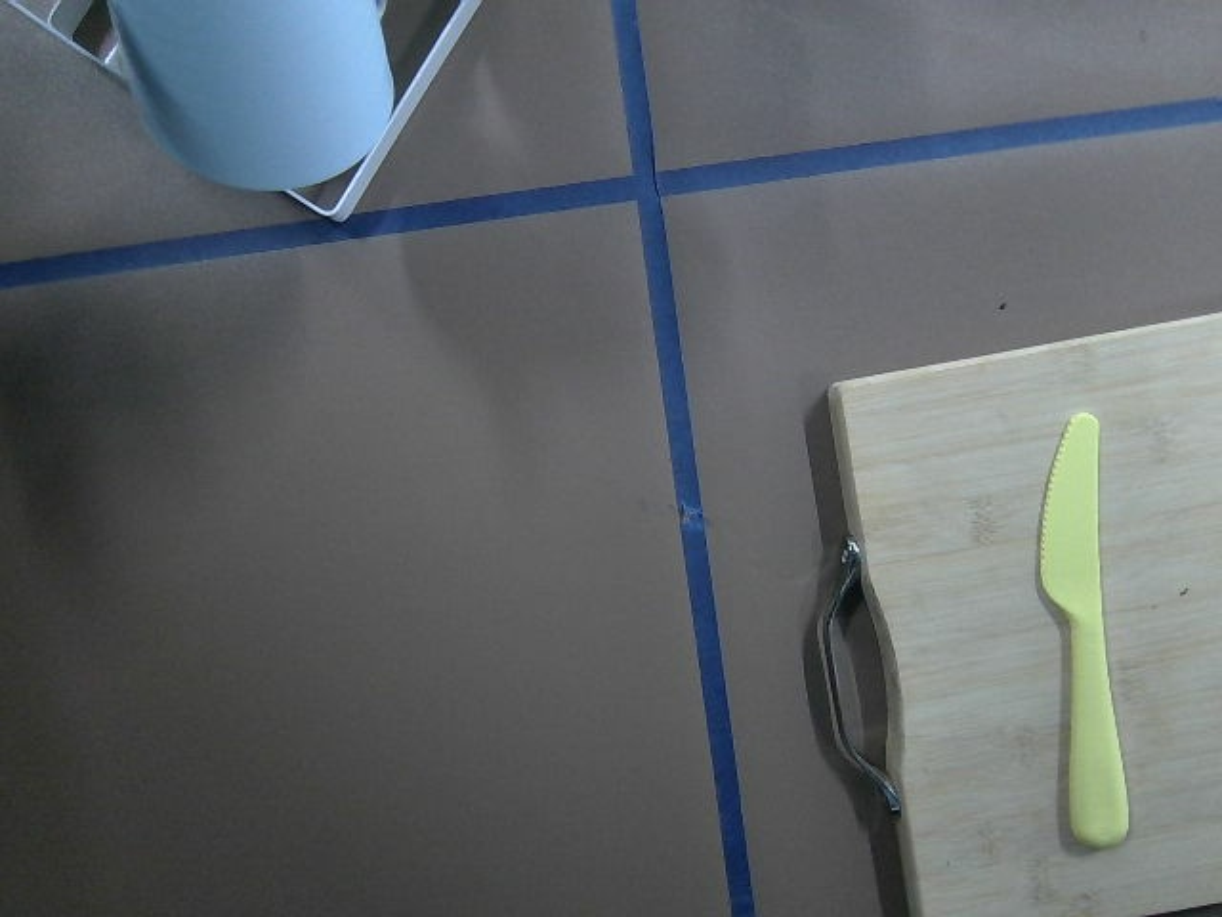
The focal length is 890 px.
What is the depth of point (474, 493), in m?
0.36
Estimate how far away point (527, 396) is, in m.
0.36
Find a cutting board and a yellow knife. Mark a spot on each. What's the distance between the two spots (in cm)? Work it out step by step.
Cutting board: pixel (1032, 575), depth: about 34.7 cm
Yellow knife: pixel (1083, 633), depth: about 34.6 cm
Gap across the image: about 3.0 cm
Depth gap = 34.7 - 34.6 = 0.1 cm
Straight-line distance = sqrt(gap across the image^2 + depth gap^2) = sqrt(3.0^2 + 0.1^2) = 3.0 cm
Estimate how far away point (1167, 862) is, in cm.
35.2
